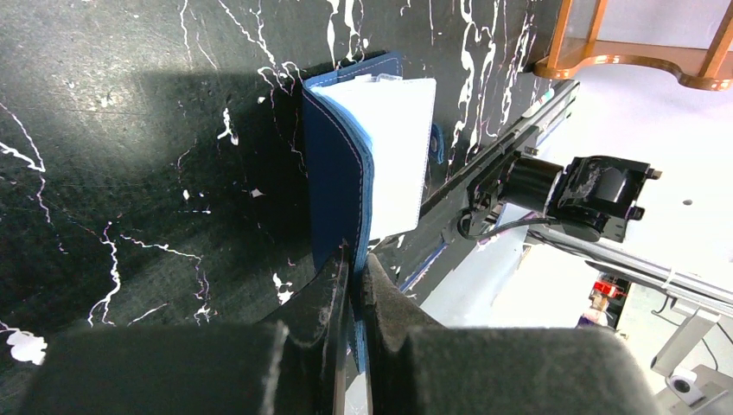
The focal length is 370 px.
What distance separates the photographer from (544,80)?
1.586ft

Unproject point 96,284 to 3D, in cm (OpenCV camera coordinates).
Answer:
(-9.5, 2.6, 13.3)

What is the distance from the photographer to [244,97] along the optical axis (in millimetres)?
153

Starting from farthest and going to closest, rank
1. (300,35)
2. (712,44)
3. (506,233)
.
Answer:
(506,233) > (712,44) > (300,35)

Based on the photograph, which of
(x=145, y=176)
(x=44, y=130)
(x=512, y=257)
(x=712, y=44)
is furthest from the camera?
(x=512, y=257)

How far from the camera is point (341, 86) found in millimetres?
187

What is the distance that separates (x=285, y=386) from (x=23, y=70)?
0.114 metres

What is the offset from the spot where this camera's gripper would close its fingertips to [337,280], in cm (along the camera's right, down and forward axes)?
(-0.4, 0.2, -4.1)

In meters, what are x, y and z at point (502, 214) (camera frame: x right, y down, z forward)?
(0.198, 0.005, 0.518)

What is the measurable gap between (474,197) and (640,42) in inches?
14.24

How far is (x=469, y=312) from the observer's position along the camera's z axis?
2.016 ft

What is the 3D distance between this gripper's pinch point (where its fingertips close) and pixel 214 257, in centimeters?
6.7

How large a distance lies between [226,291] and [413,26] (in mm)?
186

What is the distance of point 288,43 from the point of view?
0.161 m

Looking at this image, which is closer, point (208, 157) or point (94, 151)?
point (94, 151)

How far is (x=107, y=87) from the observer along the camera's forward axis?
115 mm

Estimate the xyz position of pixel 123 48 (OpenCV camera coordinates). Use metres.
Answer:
(-0.073, -0.050, 0.114)

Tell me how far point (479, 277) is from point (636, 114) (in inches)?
14.46

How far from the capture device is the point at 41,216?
4.45 inches

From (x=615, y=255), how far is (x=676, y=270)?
0.305 ft

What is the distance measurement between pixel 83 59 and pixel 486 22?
0.934ft

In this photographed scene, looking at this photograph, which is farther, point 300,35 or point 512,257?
point 512,257

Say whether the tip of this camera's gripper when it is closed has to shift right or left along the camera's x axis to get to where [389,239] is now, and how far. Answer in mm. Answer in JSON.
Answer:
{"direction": "right", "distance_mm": 26}

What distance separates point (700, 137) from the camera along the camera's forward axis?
0.553m

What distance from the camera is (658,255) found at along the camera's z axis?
0.663 meters

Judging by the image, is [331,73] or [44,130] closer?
[44,130]

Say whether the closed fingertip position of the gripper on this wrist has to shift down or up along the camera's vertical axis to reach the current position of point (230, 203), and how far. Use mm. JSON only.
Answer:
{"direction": "up", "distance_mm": 21}
